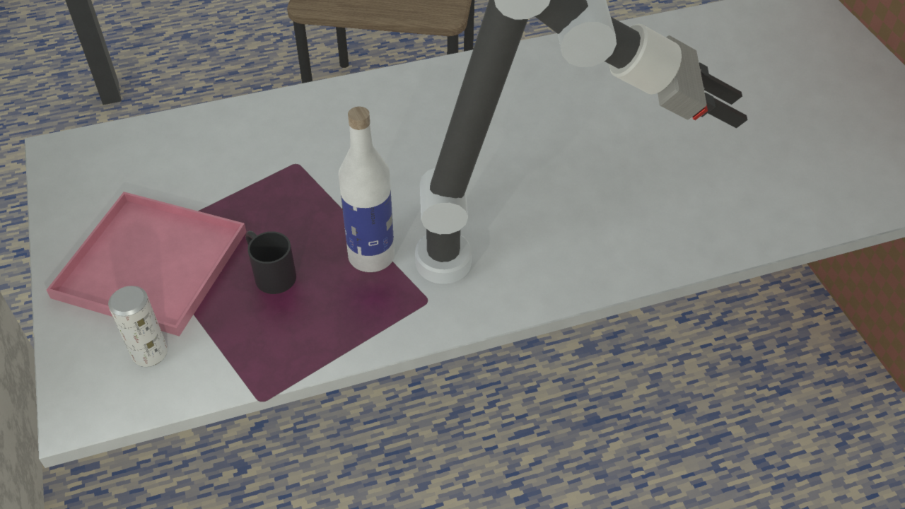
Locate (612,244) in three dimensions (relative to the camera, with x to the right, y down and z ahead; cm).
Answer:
(26.5, -1.6, 154.4)

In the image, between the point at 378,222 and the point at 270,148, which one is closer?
the point at 378,222

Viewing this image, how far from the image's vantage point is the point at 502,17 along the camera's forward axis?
1.131 meters

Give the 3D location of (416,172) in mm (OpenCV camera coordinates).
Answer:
(-64, -144, 1651)

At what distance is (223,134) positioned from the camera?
171.2 cm

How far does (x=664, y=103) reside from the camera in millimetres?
1214

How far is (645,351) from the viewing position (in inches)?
85.45

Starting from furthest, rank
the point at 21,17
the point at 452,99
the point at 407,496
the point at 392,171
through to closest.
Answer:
1. the point at 21,17
2. the point at 407,496
3. the point at 452,99
4. the point at 392,171

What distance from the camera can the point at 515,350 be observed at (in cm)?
216.9

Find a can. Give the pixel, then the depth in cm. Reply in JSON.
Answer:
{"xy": [138, 326], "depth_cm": 130.4}

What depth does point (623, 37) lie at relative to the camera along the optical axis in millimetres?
1171

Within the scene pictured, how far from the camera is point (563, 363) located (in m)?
2.148

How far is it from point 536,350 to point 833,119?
820mm

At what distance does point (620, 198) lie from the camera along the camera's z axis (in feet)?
5.295

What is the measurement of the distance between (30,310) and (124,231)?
84.5 centimetres

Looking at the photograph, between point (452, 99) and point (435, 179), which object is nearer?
point (435, 179)

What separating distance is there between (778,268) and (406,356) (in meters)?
0.638

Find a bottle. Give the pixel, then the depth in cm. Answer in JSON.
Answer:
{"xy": [366, 199], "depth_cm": 137.4}

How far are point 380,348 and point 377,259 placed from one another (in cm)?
15.4
